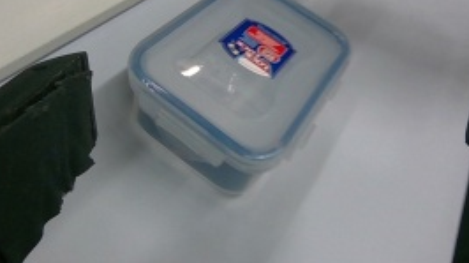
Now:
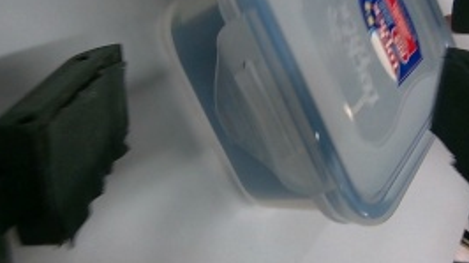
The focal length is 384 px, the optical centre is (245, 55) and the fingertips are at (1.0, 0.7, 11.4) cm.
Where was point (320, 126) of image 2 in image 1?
[208, 124]
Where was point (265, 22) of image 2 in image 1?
[154, 89]
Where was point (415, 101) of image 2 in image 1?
[292, 81]
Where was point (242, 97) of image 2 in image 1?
[170, 132]
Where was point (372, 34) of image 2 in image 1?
[239, 58]
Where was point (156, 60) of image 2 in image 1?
[135, 139]
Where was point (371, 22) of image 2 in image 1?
[236, 52]
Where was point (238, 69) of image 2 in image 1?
[156, 118]
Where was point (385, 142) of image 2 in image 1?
[267, 113]
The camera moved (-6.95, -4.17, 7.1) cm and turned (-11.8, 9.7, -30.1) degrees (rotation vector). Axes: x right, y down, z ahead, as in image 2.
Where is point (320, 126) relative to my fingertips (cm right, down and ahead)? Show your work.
In image 1: (208, 124)
Lens distortion: small
Corrected for the turn = (208, 124) rotated by (11.8, -9.7, 30.1) degrees = (134, 3)
Disparity in x = 134 - 320 = -186 px
Pixels from centre = 134 - 245 = -111 px
Depth = (focal length · move right - pixels from centre · move ahead) / disparity = (384 · (-6.95) - (-111) · 7.1) / (-186) = (-2668.8 - (-788.1)) / (-186) = -1880.7 / (-186) = 10.1 cm
Right of the camera = (x - centre x) · depth / focal length = (320 - 245) · 10.1 / 384 = 2.0 cm
Down from the camera = (y - centre y) · depth / focal length = (126 - 55) · 10.1 / 384 = 1.9 cm
From the fingertips = (right, down, depth) - fingertips = (2.0, 1.9, 10.1) - (1.0, 0.7, 11.4) = (1.0, 1.2, -1.3) cm
Would closing now pinch that exact spot? yes
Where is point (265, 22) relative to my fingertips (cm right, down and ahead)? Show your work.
In image 1: (154, 89)
Lens distortion: small
Corrected for the turn = (154, 89) rotated by (11.8, -9.7, 30.1) degrees = (98, -59)
Disparity in x = 98 - 265 = -167 px
Pixels from centre = 98 - 245 = -147 px
Depth = (focal length · move right - pixels from centre · move ahead) / disparity = (384 · (-6.95) - (-147) · 7.1) / (-167) = (-2668.8 - (-1043.7)) / (-167) = -1625.1 / (-167) = 9.7 cm
Right of the camera = (x - centre x) · depth / focal length = (265 - 245) · 9.7 / 384 = 0.5 cm
Down from the camera = (y - centre y) · depth / focal length = (22 - 55) · 9.7 / 384 = -0.8 cm
From the fingertips = (right, down, depth) - fingertips = (0.5, -0.8, 9.7) - (1.0, 0.7, 11.4) = (-0.5, -1.5, -1.7) cm
Would closing now pinch that exact spot? no
